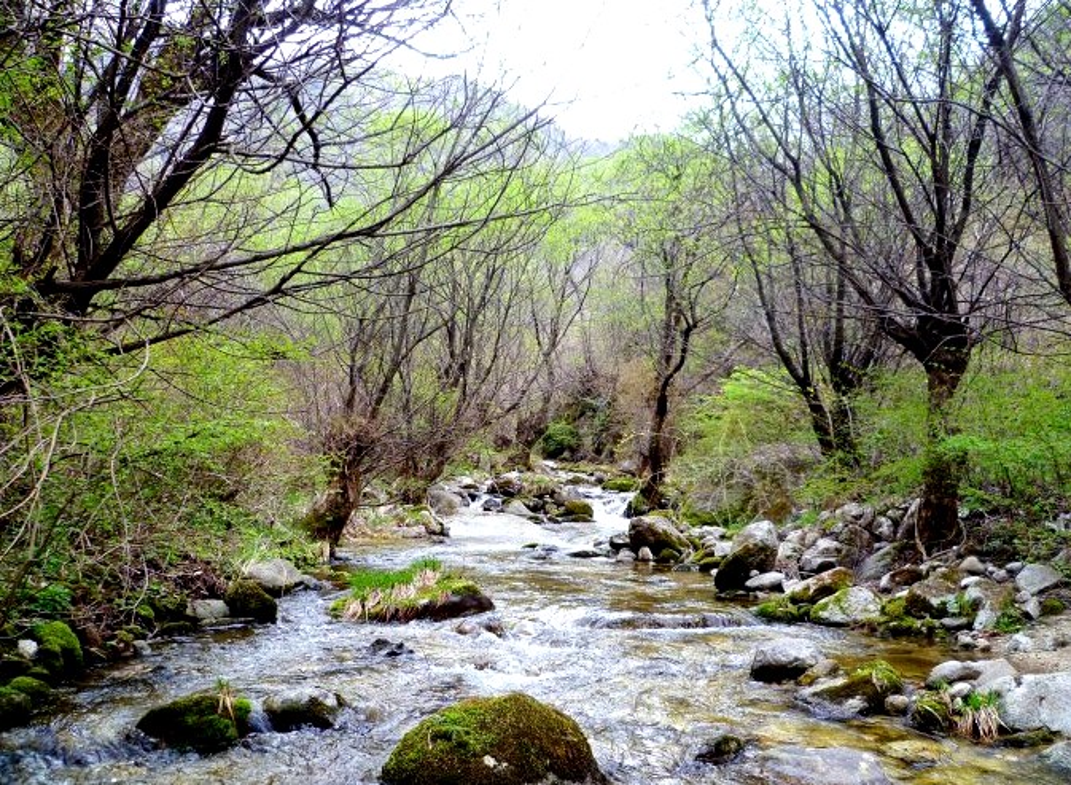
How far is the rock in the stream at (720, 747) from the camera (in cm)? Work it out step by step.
Endpoints: (697, 761), (743, 739)
True size ≈ 31.3 cm
Size in the image = sqrt((743 - 697)^2 + (761 - 739)^2) = 51 px
Focal length ≈ 800 px
Depth = focal length * true size / size in the image = 800 * 31.3 / 51 = 491.0 cm
